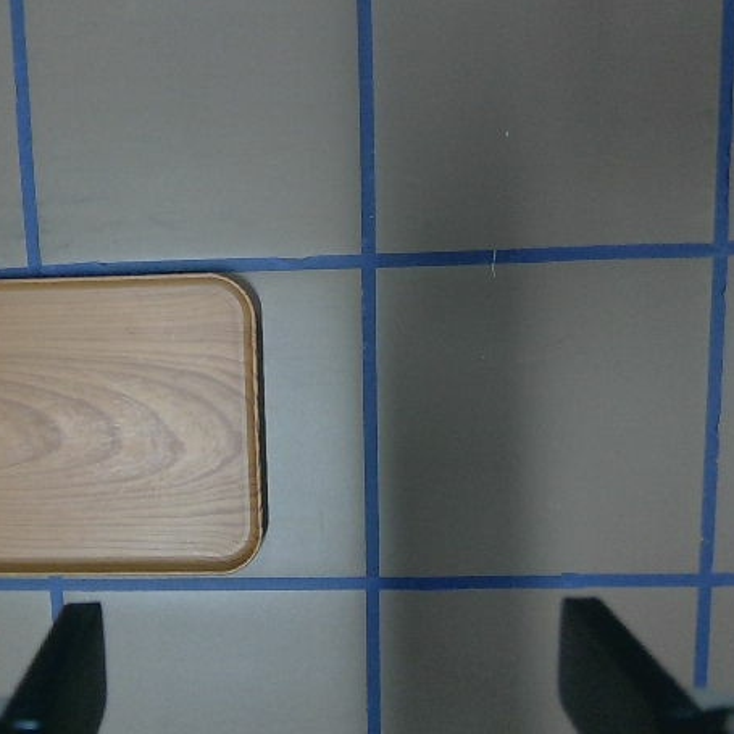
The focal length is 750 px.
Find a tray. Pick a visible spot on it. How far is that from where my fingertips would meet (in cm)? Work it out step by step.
Where the fingertips would meet: at (326, 617), depth ≈ 16.0 cm
Tray: at (47, 426), depth ≈ 55.6 cm
Forward = object depth - fingertip depth = 55.6 - 16.0 = 39.6 cm
Right of the fingertips ≈ -17.9 cm
Down from the fingertips ≈ 0.2 cm
Distance = √(forward² + right² + down²) = √(39.6² + (-17.9)² + 0.2²) = 43.5 cm
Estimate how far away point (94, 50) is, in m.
0.523
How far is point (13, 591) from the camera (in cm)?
57.5
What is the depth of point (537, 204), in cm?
51.8
